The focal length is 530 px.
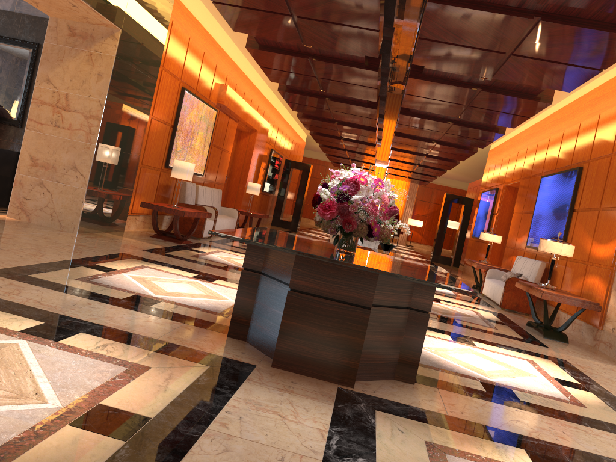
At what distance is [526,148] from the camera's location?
492 inches

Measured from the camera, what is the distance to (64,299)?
377 cm

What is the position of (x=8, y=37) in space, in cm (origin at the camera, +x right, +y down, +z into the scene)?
(-466, -267, 828)

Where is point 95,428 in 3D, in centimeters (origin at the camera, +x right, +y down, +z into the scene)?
(-82, 85, 206)

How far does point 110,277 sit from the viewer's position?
190 inches

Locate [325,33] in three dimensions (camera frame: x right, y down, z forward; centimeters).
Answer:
(23, -232, 705)

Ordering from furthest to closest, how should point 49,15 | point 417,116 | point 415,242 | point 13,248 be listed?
point 415,242 → point 417,116 → point 49,15 → point 13,248

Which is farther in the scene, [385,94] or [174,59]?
[385,94]

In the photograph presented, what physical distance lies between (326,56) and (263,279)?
5.59 m

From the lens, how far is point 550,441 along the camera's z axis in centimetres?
304

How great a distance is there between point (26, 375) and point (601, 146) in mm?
8279

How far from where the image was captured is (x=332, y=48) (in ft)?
25.0

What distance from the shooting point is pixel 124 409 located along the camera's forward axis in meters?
2.27

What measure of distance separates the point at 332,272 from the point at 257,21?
495 centimetres

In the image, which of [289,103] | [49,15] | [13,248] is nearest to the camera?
[13,248]

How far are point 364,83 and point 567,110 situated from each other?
13.5 feet

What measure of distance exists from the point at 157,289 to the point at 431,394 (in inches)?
101

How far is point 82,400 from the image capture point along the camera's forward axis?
7.44 feet

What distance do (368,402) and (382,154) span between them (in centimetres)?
2305

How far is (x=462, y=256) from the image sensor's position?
21335 millimetres

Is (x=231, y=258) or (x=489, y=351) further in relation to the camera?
(x=231, y=258)

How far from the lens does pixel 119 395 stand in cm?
240

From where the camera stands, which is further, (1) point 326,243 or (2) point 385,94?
(2) point 385,94
